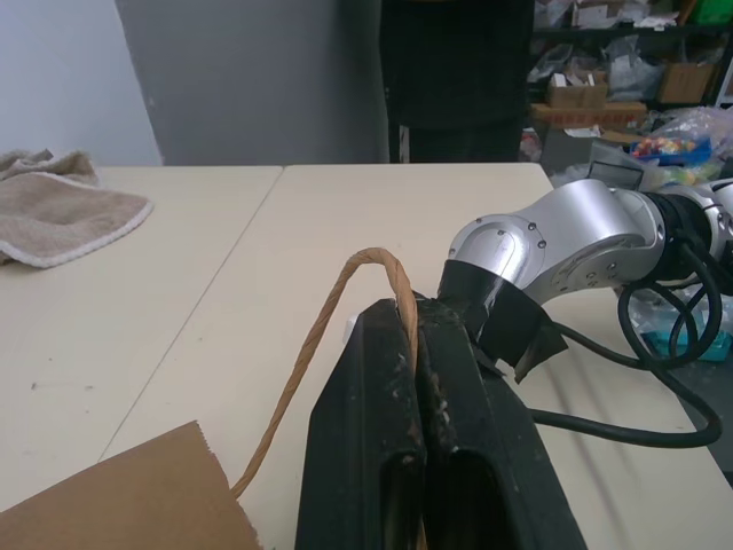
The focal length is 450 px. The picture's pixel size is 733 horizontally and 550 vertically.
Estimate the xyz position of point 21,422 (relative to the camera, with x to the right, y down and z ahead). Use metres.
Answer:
(-0.255, 0.107, 0.334)

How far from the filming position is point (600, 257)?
0.246 m

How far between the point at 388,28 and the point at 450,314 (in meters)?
0.986

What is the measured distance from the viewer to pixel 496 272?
0.248 m

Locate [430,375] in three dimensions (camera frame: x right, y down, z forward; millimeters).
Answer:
(9, 14, 67)

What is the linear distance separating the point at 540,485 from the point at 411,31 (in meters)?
0.986

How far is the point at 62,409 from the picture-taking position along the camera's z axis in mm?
340

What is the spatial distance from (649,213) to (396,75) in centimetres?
80.1

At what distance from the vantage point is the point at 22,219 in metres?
0.554

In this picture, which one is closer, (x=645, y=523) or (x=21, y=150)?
(x=645, y=523)

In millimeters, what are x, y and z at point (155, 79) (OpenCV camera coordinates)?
(-457, -424, 979)

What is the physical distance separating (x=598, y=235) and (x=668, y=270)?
0.210ft

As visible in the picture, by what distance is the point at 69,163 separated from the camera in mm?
715

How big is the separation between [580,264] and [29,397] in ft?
1.331

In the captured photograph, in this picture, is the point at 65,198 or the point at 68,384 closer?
the point at 68,384

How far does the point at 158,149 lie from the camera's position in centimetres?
107.0

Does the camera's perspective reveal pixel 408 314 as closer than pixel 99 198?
Yes

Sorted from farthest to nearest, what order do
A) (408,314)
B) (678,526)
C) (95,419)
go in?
(95,419) > (678,526) > (408,314)

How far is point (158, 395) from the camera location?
1.135ft

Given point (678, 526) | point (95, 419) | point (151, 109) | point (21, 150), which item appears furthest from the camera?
point (151, 109)

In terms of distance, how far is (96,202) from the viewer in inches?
24.83

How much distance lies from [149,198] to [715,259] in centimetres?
64.9

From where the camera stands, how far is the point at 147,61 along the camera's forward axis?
958mm
